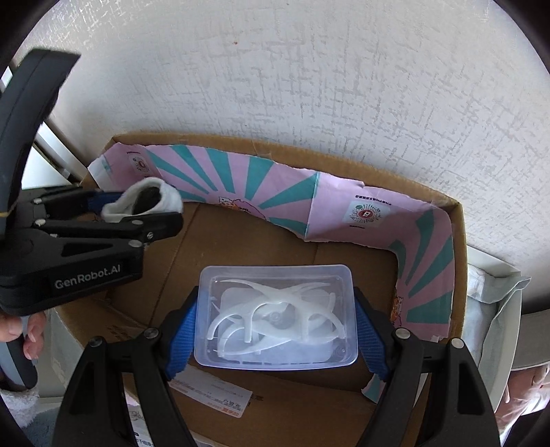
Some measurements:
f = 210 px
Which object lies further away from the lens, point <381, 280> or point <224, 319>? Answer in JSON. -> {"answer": "point <381, 280>"}
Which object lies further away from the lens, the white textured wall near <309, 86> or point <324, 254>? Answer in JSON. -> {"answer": "point <324, 254>"}
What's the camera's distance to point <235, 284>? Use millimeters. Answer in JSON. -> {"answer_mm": 102}
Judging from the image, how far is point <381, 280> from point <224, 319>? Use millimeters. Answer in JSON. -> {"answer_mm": 181}
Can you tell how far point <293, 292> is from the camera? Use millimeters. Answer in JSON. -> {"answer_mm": 99}
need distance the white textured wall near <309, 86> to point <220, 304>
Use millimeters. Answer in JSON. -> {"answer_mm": 129}
